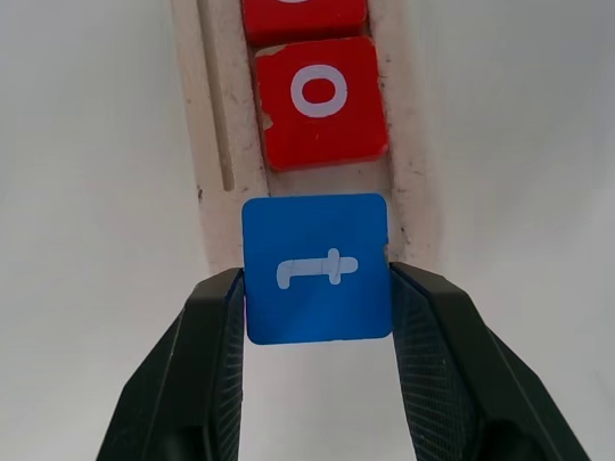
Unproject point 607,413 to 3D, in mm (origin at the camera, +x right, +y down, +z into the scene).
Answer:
(83, 51, 124)

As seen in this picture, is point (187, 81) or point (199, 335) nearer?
point (199, 335)

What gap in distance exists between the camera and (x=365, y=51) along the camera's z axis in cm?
11.5

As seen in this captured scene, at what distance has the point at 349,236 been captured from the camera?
96 millimetres

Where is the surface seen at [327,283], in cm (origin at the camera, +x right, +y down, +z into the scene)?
(0.4, 1.1, 9.5)

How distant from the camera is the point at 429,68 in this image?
0.117 meters

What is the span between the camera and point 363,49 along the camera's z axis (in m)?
0.115

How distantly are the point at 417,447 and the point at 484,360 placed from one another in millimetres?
28

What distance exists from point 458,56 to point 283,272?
0.073 m

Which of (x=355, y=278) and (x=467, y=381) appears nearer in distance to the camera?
(x=467, y=381)

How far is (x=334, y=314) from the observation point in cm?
9.4

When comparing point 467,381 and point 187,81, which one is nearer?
point 467,381

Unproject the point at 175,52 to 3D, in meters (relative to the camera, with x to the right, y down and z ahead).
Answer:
(-0.036, -0.049, 0.124)

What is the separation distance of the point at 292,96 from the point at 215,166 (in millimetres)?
26

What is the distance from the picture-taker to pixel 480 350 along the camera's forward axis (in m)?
0.065

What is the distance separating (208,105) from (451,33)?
2.55 inches

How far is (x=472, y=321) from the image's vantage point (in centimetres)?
7.0

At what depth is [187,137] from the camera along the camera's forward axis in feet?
0.402

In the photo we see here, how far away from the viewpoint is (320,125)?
0.372ft

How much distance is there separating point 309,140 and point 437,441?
0.073 meters

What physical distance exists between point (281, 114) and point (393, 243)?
0.141 feet
